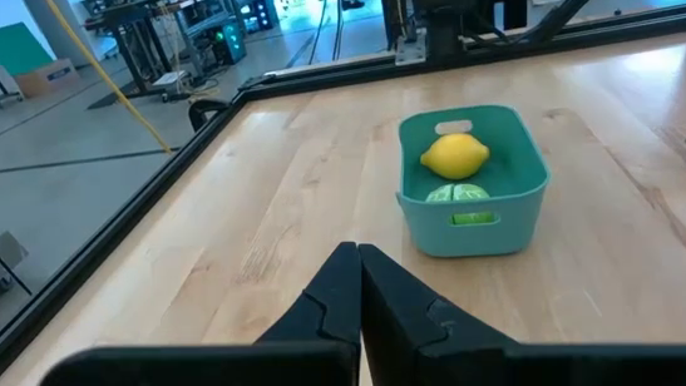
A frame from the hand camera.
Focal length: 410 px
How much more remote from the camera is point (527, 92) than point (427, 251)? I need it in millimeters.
My estimate is 222 mm.
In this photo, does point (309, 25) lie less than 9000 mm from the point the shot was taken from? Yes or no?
Yes.
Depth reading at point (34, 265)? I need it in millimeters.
I'd say 1867 mm.
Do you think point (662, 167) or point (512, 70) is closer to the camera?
I'd say point (662, 167).
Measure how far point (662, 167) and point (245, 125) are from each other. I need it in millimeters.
519 mm
